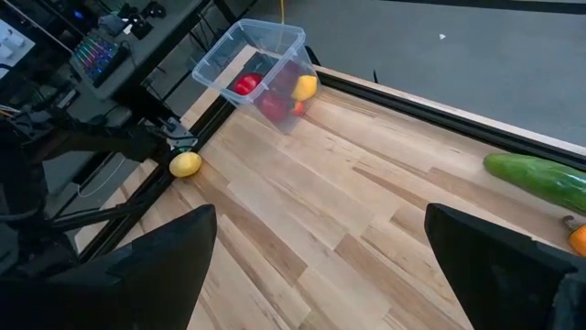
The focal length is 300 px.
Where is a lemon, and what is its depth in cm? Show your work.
Pixel: (186, 164)
Endpoints: (168, 168), (201, 161)
Span in pixels = √((201 - 168)² + (168 - 161)²) = 34 px
Physical span ≈ 8.2 cm
Distance from the camera = focal length × physical span / span in pixels = 300 × 8.2 / 34 = 72.4 cm
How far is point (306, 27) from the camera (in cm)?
240.5
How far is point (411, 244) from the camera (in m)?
0.433
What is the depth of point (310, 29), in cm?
236.4
